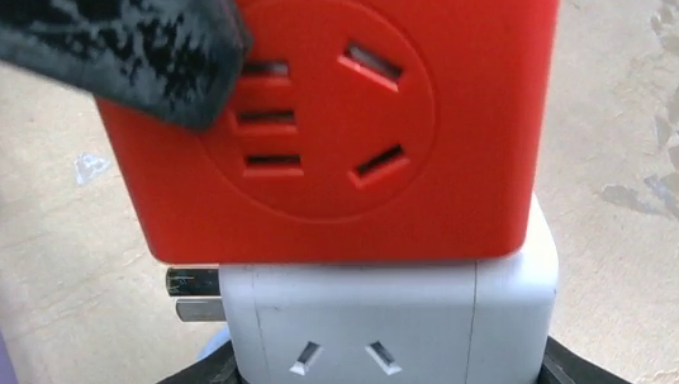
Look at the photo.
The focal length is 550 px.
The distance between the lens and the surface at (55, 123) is 304 mm.
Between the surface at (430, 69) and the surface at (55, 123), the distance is 285 mm.
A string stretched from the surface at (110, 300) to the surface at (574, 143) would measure 249 mm.
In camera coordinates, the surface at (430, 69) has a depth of 66 mm.
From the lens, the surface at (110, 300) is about 259 mm away.
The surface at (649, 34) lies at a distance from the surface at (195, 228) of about 350 mm.
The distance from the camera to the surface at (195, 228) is 81 mm.
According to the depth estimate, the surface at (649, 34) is 335 mm from the camera.
